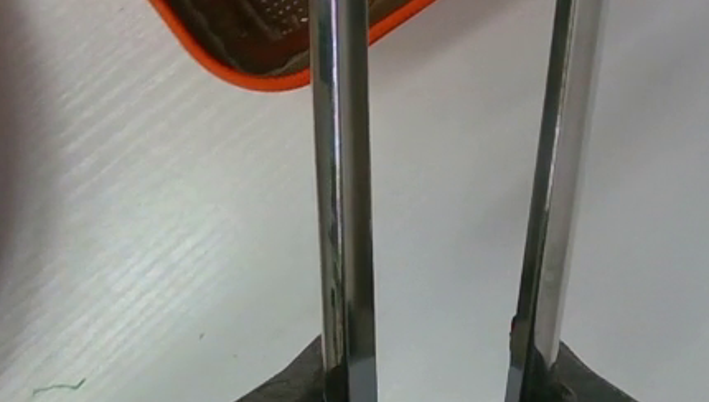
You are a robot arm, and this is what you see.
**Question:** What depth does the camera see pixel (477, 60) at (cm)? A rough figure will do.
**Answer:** I'd estimate 22 centimetres.

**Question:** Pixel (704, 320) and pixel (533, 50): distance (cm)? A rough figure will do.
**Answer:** They're about 12 centimetres apart.

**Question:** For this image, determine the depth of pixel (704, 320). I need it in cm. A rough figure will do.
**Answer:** The depth is 25 centimetres.

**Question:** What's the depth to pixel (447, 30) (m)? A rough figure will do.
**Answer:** The depth is 0.22 metres.

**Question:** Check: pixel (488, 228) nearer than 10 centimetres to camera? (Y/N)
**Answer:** N.

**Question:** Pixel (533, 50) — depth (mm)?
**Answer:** 218 millimetres from the camera.

